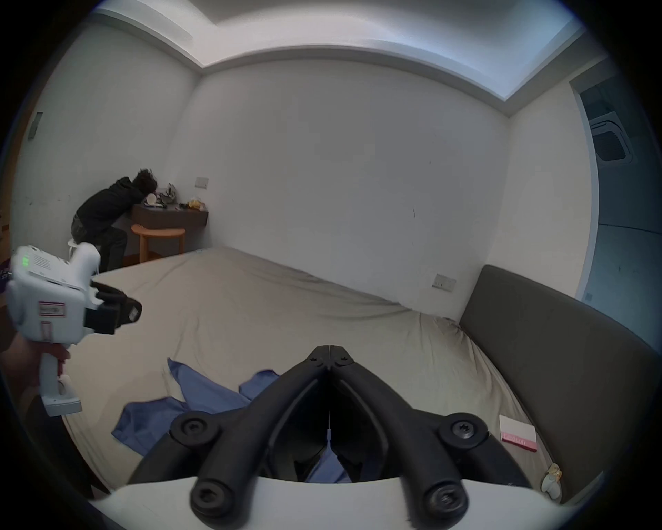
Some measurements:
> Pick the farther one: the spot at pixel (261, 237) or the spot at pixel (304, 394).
the spot at pixel (261, 237)
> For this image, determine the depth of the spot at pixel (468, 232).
about 1.173 metres
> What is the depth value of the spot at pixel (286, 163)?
about 1.302 metres
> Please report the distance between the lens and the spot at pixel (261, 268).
about 1.254 metres
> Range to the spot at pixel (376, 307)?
about 1.176 metres
